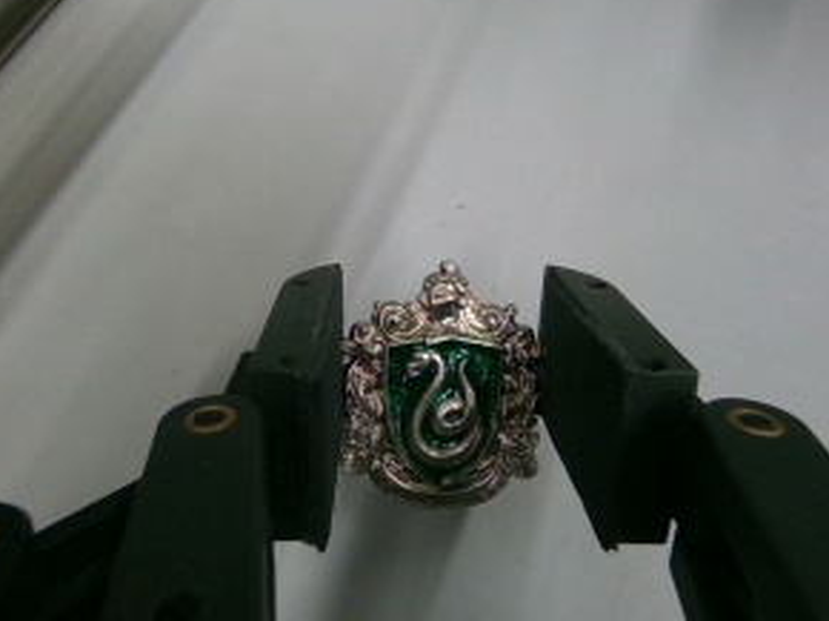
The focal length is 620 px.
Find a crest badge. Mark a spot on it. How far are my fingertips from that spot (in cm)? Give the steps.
Where the fingertips would meet: pixel (441, 319), depth ≈ 11.4 cm
Crest badge: pixel (441, 436), depth ≈ 8.4 cm
Forward = object depth - fingertip depth = 8.4 - 11.4 = -3.0 cm
Right of the fingertips ≈ -0.2 cm
Down from the fingertips ≈ 1.4 cm
Straight-line distance = √(forward² + right² + down²) = √((-3.0)² + (-0.2)² + 1.4²) = 3.3 cm
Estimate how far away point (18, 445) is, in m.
0.120
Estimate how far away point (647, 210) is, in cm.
15.5
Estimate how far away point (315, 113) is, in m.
0.158
